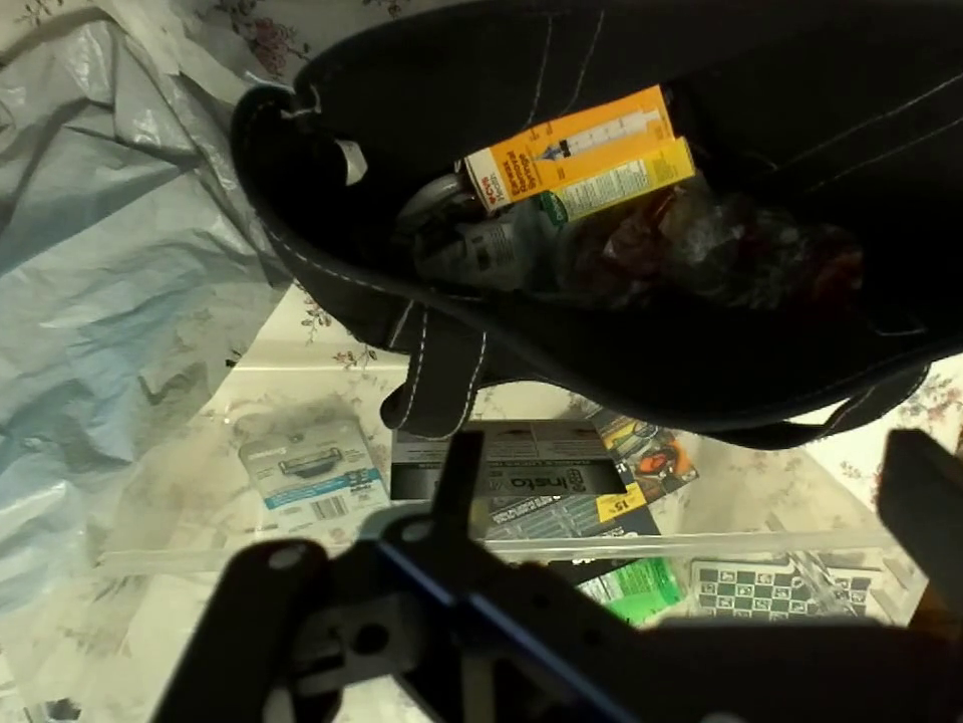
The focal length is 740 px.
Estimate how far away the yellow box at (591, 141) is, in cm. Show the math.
Physical size ≈ 13.3 cm
Edges: (473, 182), (667, 116)
Size in the image = √((667 - 473)² + (182 - 116)²) = 205 px
Depth = focal length × physical size / size in the image = 740 × 13.3 / 205 = 48.0 cm
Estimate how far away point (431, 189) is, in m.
0.535
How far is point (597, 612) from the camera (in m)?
0.089
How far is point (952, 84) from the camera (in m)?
0.417
